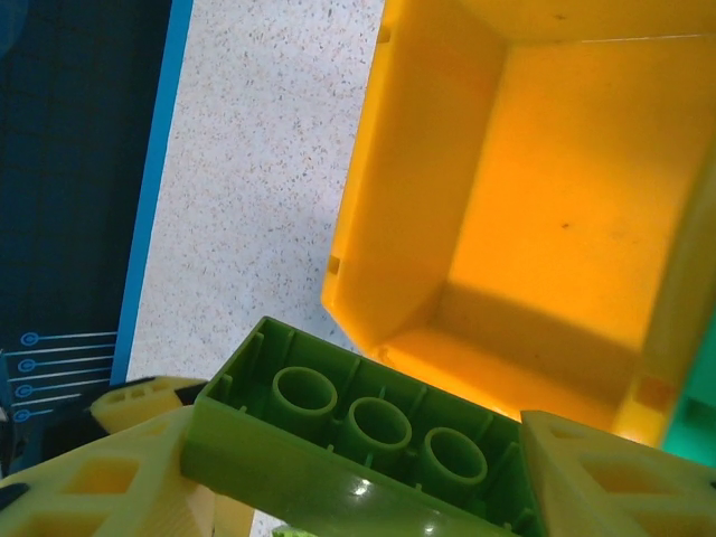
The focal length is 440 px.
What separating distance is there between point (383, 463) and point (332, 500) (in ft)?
0.04

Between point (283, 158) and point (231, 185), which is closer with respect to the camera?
point (283, 158)

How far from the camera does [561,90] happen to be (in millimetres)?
190

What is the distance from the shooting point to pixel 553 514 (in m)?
0.07

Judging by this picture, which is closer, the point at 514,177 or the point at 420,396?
the point at 420,396

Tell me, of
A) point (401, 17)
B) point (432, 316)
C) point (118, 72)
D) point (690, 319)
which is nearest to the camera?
point (690, 319)

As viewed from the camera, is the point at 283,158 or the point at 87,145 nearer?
the point at 283,158

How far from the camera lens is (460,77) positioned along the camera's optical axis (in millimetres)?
186

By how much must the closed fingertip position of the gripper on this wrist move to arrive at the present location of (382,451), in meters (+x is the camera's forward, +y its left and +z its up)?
(-0.015, -0.003, 0.003)

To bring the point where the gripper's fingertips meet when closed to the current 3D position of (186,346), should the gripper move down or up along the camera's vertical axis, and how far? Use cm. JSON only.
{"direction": "down", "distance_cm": 3.8}

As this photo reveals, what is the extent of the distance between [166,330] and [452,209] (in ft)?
1.19

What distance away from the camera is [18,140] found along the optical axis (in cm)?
44.8

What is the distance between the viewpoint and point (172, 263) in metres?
0.45

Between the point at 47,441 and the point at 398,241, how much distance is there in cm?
19.6

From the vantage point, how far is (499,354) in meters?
0.21

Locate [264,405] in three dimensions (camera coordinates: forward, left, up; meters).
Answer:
(0.091, 0.020, -0.028)

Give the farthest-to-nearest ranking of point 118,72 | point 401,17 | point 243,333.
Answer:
point 118,72 → point 243,333 → point 401,17

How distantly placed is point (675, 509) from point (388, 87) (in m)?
0.15

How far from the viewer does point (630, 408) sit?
112 millimetres

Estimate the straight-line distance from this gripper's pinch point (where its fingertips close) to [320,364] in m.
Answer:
0.02

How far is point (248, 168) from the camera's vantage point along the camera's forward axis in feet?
1.18

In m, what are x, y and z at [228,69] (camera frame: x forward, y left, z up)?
(0.385, 0.116, 0.180)

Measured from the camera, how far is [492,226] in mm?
211

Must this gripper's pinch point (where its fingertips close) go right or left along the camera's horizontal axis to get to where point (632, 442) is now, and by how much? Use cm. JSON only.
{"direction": "right", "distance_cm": 4.5}

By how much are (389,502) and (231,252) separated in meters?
0.33

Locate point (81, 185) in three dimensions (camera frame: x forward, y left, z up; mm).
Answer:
(503, 323, 102)

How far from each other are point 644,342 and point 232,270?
32.2cm
